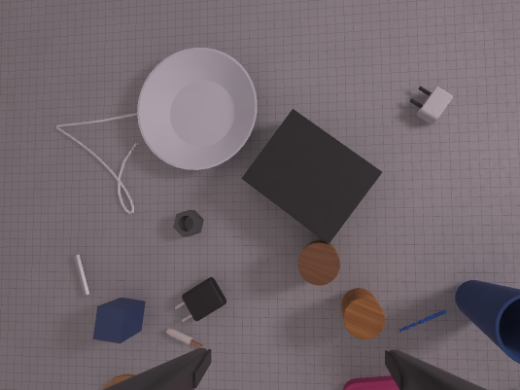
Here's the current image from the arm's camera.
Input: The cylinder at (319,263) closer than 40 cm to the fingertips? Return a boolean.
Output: true
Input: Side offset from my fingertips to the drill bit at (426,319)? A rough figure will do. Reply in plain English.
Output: With respect to the gripper tips, the lateral displacement of the drill bit at (426,319) is 16 cm to the right.
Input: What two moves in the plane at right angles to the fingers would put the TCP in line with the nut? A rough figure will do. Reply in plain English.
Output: In its own frame, the gripper should go toward the nut by 16 cm to the left and 4 cm up.
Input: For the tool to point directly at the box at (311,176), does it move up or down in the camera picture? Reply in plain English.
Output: In this camera frame, the fingers aim at the box at (311,176) once they move up.
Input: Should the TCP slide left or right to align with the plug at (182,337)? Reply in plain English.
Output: In the photo, the plug at (182,337) is found to the left of the gripper.
